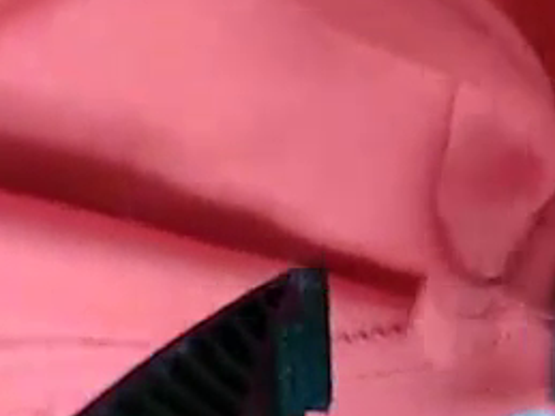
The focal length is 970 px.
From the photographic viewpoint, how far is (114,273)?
0.15 metres

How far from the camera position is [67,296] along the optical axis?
15.2 centimetres

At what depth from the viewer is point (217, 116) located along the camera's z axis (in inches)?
5.58

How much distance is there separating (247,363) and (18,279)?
0.05 meters

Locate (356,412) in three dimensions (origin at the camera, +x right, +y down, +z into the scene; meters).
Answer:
(0.013, 0.034, 0.163)

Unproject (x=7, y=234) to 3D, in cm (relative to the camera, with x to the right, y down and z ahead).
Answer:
(-4.0, 0.4, 14.9)

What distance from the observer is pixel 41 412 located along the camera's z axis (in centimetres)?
16.9

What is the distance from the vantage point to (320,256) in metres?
0.15

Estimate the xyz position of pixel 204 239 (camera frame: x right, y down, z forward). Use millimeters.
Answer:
(-11, 5, 152)

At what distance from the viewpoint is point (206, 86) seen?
14.0 centimetres

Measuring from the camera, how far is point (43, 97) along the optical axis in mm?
144

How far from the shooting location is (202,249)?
0.15 metres

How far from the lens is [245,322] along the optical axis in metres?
0.12
